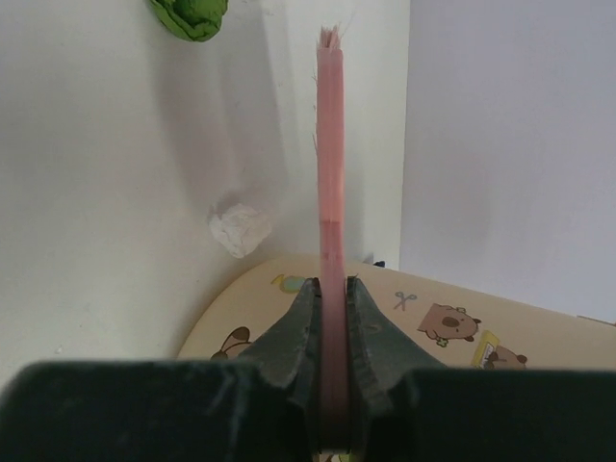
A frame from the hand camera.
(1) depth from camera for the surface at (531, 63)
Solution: about 396 mm
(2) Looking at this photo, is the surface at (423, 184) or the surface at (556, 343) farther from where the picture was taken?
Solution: the surface at (423, 184)
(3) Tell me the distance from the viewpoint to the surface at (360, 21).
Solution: about 361 mm
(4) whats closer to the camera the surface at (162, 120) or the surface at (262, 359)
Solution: the surface at (262, 359)
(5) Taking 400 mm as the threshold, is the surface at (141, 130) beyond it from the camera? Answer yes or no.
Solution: no
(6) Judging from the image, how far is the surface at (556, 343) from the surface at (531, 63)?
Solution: about 317 mm
